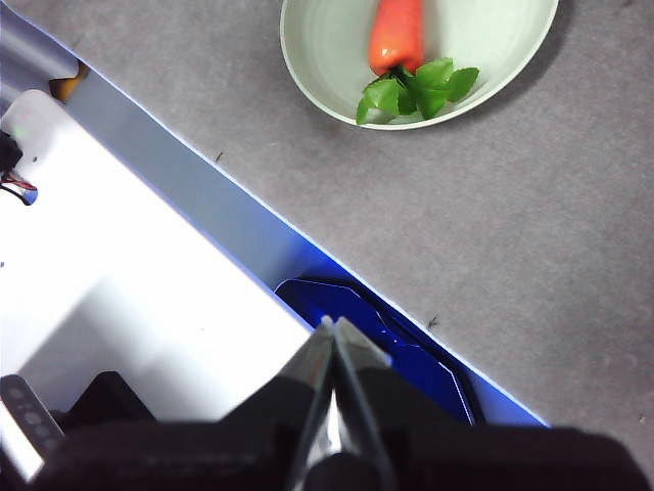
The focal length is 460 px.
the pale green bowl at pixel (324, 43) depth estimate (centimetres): 37.5
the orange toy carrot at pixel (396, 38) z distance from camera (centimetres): 31.0
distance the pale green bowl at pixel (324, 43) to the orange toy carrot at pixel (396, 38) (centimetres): 8.6
